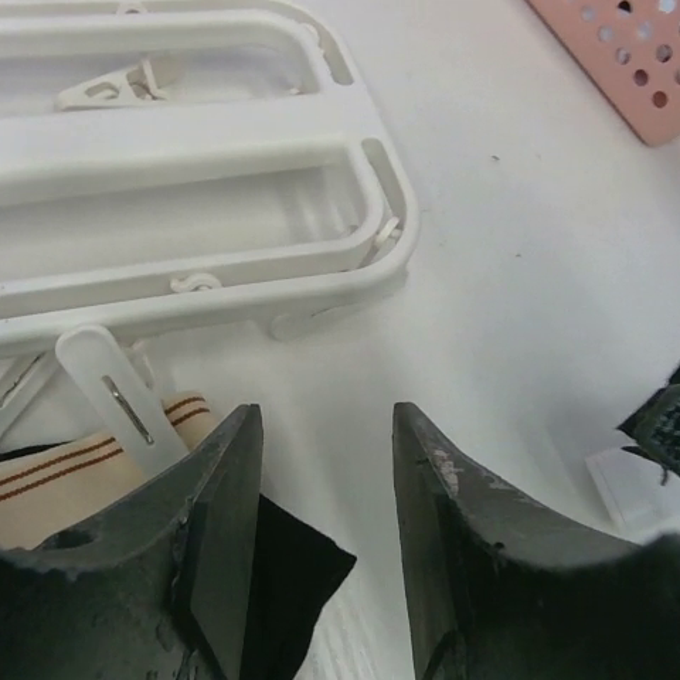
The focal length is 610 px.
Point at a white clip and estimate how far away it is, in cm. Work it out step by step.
Pixel: (111, 383)
Opposite edges: (98, 413), (144, 380)
Span in the image = √((144 − 98)² + (413 − 380)²) = 57 px
Physical span ≈ 1.5 cm
Depth = focal length × physical span / span in the image = 610 × 1.5 / 57 = 16.1 cm
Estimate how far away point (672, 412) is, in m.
0.102
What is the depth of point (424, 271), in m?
0.252
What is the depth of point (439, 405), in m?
0.230
